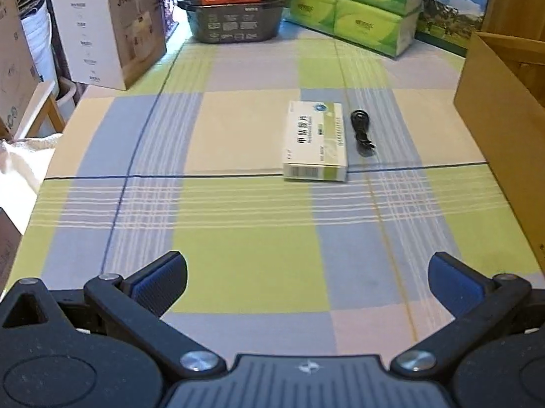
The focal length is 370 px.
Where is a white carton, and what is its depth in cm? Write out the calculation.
Position in the image: (314, 152)
Edge pixels: (285, 139), (344, 142)
Size in pixels = √((344 − 285)² + (142 − 139)²) = 59 px
Actual size ≈ 7.1 cm
Depth = focal length × actual size / size in pixels = 370 × 7.1 / 59 = 44.5 cm
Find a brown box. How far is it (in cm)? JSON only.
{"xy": [2, 72], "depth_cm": 85.7}
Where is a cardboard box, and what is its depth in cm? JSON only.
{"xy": [529, 101], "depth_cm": 35.5}
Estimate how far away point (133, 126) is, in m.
0.479
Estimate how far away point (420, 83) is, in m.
0.595
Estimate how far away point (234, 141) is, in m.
0.471
